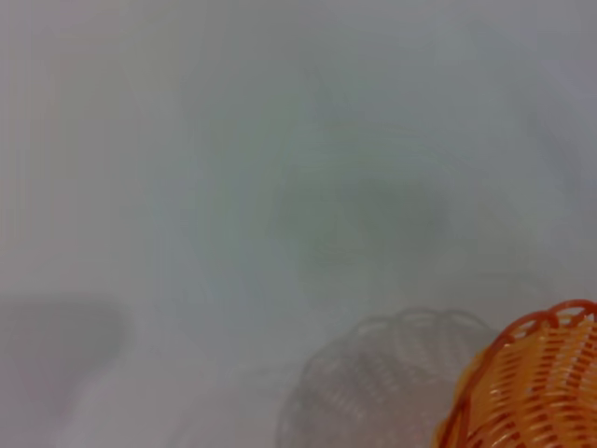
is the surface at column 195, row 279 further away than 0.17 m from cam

Yes

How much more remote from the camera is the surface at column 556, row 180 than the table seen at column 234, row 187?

0.109 m

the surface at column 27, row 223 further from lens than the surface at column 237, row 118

No

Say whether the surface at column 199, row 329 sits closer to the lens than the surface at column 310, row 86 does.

Yes

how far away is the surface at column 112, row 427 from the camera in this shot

0.224 m

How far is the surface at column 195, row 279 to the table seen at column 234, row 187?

0.056 m

